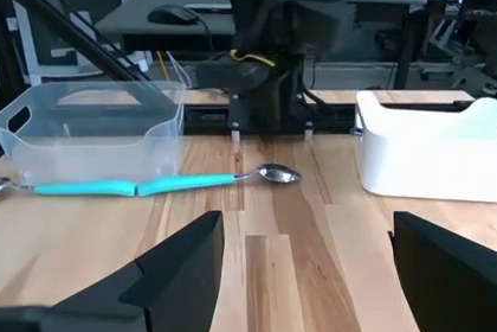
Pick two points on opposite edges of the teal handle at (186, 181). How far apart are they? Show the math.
True span ≈ 10.9 cm
Endpoints: (138, 189), (233, 175)
Span in pixels = sqrt((233 - 138)^2 + (189 - 175)^2) = 96 px
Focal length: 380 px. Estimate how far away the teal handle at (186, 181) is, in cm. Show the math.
Depth = focal length * true span / span in pixels = 380 * 10.9 / 96 = 43.1 cm
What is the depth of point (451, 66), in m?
3.306
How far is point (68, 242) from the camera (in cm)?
36.5
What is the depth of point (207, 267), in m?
0.087
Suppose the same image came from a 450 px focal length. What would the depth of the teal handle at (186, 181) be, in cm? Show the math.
Depth = focal length * true span / span in pixels = 450 * 10.9 / 96 = 51.1 cm
